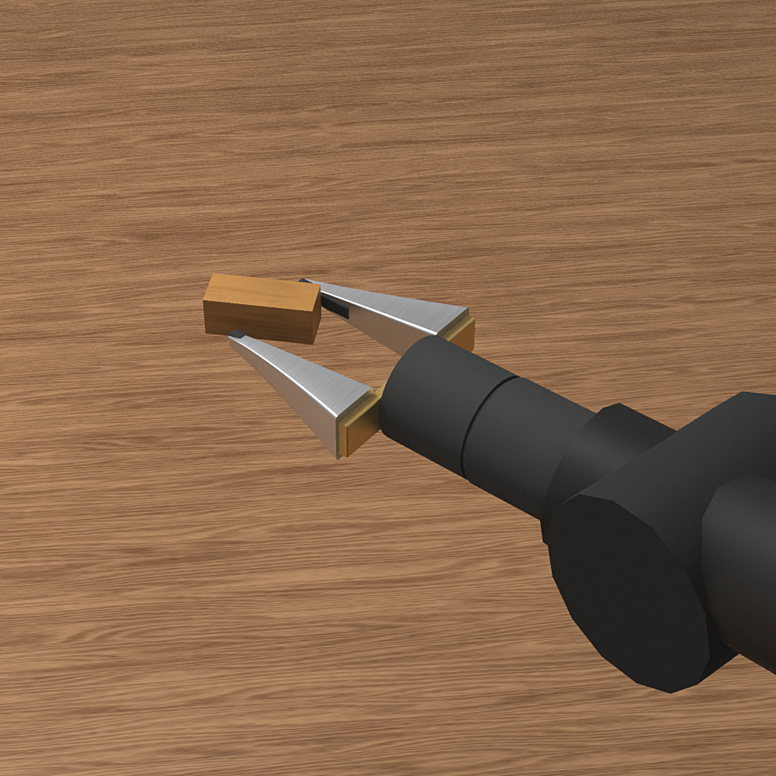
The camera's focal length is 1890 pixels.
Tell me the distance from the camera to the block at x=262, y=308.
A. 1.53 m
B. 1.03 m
B.
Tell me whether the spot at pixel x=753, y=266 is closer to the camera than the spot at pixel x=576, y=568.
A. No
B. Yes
A.
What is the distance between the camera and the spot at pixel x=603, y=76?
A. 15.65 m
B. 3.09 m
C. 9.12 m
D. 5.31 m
B.
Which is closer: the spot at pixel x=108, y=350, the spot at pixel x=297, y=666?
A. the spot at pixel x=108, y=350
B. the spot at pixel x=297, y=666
B.
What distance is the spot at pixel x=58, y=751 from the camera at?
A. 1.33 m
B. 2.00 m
B.
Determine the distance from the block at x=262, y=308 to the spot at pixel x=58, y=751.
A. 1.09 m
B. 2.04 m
A.
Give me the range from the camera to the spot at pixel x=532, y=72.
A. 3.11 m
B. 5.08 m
A.
